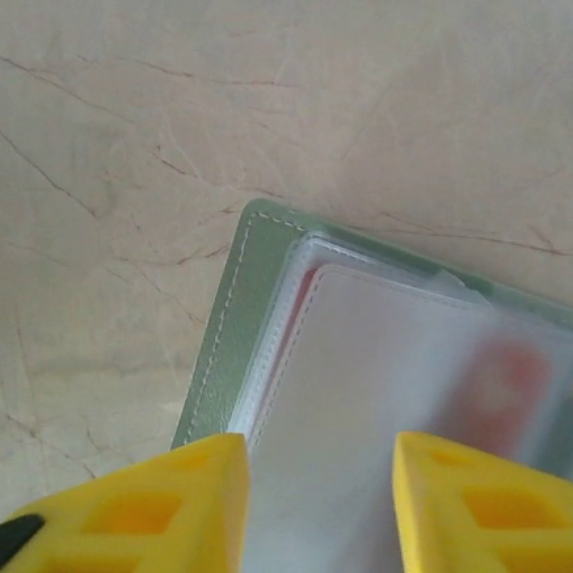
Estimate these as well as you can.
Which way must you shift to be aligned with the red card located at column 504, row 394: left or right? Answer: Right.
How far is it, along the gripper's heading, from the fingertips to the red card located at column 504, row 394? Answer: Approximately 2.4 centimeters.
